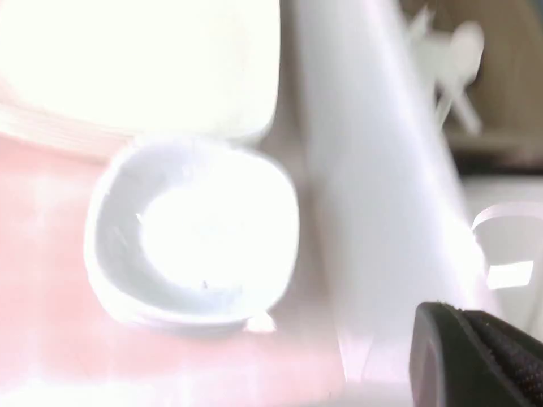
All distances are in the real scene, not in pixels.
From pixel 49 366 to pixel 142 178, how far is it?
0.14m

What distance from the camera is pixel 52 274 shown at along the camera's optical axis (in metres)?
0.35

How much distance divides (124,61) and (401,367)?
0.29 meters

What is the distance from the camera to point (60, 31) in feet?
1.25

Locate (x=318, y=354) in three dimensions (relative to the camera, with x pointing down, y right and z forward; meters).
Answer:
(0.113, 0.035, 0.383)

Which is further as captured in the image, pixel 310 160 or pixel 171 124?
pixel 310 160

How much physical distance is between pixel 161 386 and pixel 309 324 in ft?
0.39

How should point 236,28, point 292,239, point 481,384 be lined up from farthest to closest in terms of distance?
point 236,28 → point 292,239 → point 481,384

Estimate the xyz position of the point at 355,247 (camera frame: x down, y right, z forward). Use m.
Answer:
(0.033, 0.063, 0.381)

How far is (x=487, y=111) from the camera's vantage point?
21.67 inches

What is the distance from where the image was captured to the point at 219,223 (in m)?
0.33

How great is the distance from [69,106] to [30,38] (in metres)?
0.07

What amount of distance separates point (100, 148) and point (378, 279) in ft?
0.71

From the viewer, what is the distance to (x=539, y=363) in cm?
9.0

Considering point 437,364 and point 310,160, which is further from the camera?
point 310,160

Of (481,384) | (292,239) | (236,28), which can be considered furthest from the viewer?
(236,28)

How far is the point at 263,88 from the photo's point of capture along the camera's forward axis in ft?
1.30

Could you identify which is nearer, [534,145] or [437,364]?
[437,364]

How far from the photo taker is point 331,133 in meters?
0.42

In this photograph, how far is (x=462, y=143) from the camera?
1.403 feet

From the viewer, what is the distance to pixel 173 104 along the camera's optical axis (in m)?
0.37

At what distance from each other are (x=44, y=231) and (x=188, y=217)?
116mm

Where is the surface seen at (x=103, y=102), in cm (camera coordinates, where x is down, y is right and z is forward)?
(-7.2, -12.0, 36.5)
